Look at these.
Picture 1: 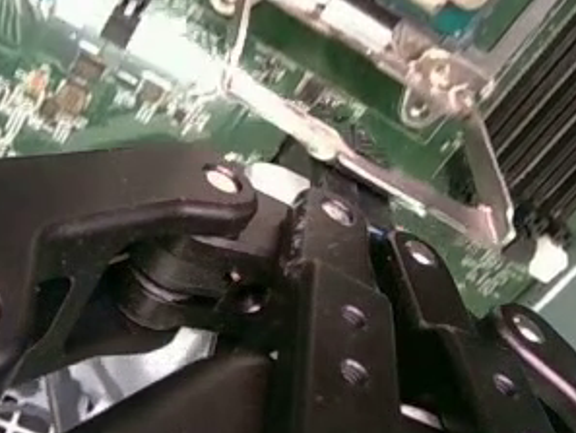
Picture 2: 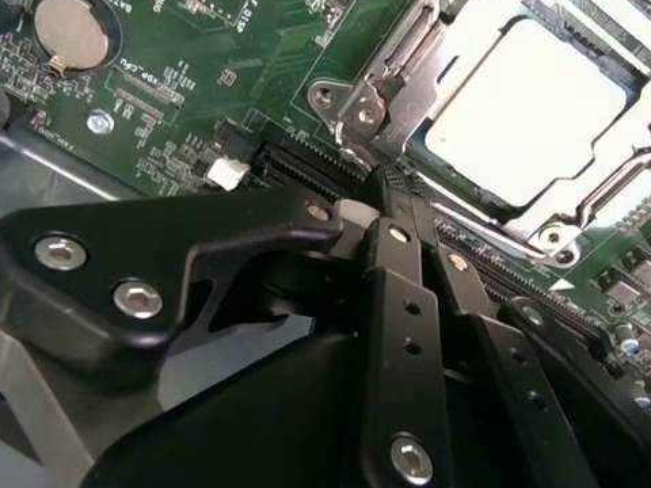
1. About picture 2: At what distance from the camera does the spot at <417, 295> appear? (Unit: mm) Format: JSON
{"estimate_mm": 97}
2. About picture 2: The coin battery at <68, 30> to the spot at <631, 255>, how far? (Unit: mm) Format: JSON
{"estimate_mm": 180}
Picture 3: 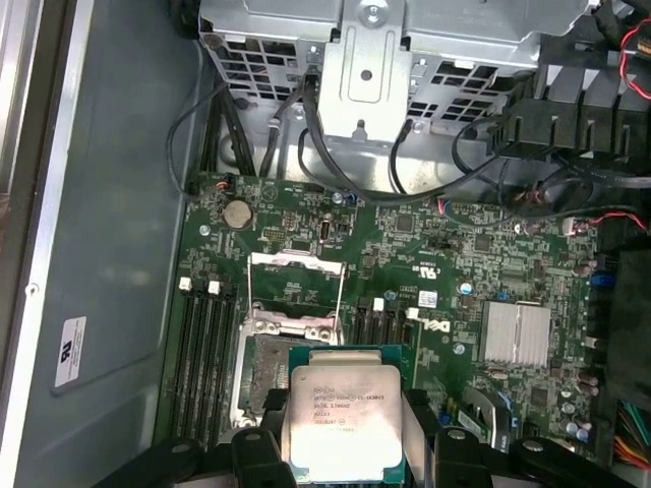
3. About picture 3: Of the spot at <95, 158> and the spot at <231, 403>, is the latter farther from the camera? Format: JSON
{"estimate": true}
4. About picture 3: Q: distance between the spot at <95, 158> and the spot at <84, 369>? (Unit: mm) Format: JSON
{"estimate_mm": 103}
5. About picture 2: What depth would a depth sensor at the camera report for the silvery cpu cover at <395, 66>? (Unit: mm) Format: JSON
{"estimate_mm": 139}
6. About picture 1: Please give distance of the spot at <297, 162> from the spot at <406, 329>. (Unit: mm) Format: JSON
{"estimate_mm": 51}
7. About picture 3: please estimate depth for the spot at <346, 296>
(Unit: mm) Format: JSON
{"estimate_mm": 294}
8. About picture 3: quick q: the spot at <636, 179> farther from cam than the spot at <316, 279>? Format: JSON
{"estimate": false}
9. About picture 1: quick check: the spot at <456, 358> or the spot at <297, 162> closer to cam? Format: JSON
{"estimate": "spot at <456, 358>"}
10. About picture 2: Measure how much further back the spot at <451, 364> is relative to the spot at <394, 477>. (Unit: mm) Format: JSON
{"estimate_mm": 41}
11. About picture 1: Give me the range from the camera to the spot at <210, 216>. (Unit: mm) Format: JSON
{"estimate_mm": 110}
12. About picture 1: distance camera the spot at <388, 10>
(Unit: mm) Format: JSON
{"estimate_mm": 179}
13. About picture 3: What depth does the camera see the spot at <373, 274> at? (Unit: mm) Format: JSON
{"estimate_mm": 295}
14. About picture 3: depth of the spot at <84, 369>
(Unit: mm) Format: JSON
{"estimate_mm": 196}
